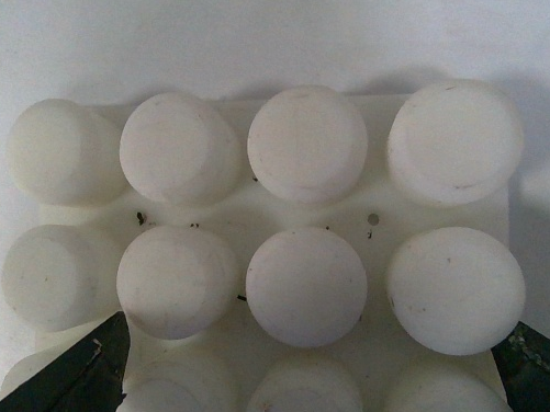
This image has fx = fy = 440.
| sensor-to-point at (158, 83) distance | 5.0 in |
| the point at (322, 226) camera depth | 4.1 in |
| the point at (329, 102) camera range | 3.5 in |
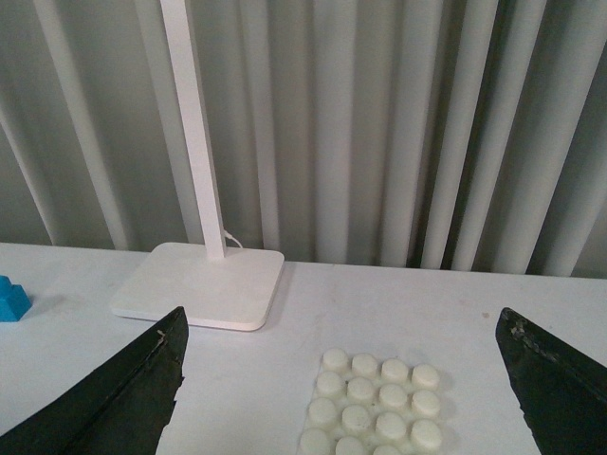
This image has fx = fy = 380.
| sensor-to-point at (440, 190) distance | 20.3 in |
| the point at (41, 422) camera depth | 2.4 in |
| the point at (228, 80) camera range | 20.3 in |
